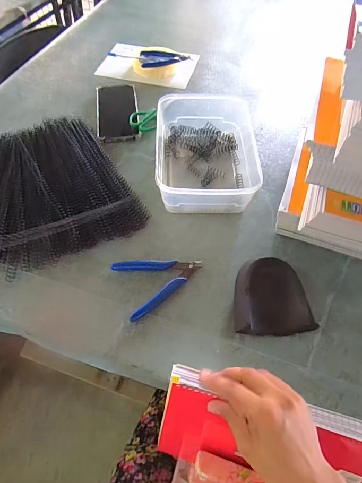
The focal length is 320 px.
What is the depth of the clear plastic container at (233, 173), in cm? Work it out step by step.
Edge pixels: (208, 95), (208, 213)
True size across the view ≈ 19.9 cm
Size in pixels = 213 - 95 = 118 px
Distance from the camera = focal length · true size / size in pixels = 320 · 19.9 / 118 = 54.0 cm
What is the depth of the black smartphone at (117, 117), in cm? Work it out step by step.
Edge pixels: (116, 85), (116, 141)
True size across the view ≈ 11.2 cm
Size in pixels = 141 - 85 = 56 px
Distance from the camera = focal length · true size / size in pixels = 320 · 11.2 / 56 = 64.0 cm
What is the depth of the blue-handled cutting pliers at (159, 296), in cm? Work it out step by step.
Edge pixels: (111, 267), (201, 267)
True size across the view ≈ 12.4 cm
Size in pixels = 201 - 111 = 90 px
Distance from the camera = focal length · true size / size in pixels = 320 · 12.4 / 90 = 44.1 cm
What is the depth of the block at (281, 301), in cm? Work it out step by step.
Edge pixels: (233, 325), (318, 325)
True size across the view ≈ 10.9 cm
Size in pixels = 318 - 233 = 85 px
Distance from the camera = focal length · true size / size in pixels = 320 · 10.9 / 85 = 41.0 cm
